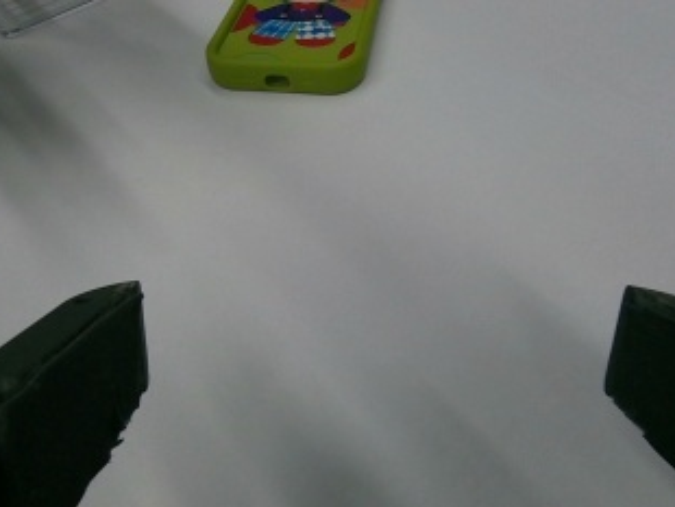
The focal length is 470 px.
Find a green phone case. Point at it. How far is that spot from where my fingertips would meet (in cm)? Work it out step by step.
Where the fingertips would meet: at (365, 297), depth ≈ 11.2 cm
Green phone case: at (288, 46), depth ≈ 22.0 cm
Ahead = object depth − fingertip depth = 22.0 − 11.2 = 10.8 cm
Right of the fingertips ≈ -2.7 cm
Down from the fingertips ≈ -10.9 cm
Distance = √(ahead² + right² + down²) = √(10.8² + (-2.7)² + (-10.9)²) = 15.6 cm
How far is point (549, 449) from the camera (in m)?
0.124
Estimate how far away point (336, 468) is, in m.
0.126
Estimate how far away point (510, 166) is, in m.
0.181
